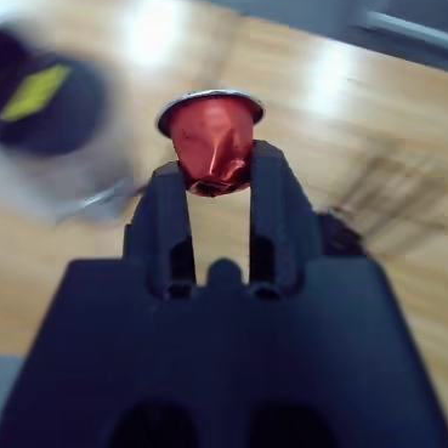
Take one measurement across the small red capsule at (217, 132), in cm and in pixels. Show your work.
Real size ~ 3.3 cm
Edges: (198, 92), (243, 187)
Size in the image = sqrt((243 - 198)**2 + (187 - 92)**2) = 105 px
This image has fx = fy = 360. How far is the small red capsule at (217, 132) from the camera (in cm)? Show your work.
Distance from the camera = focal length * real size / size in the image = 360 * 3.3 / 105 = 11.3 cm
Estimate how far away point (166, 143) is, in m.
0.46
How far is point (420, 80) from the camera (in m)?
0.55
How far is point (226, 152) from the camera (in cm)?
11.1
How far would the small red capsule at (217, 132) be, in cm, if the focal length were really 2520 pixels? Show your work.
Distance from the camera = focal length * real size / size in the image = 2520 * 3.3 / 105 = 79.2 cm
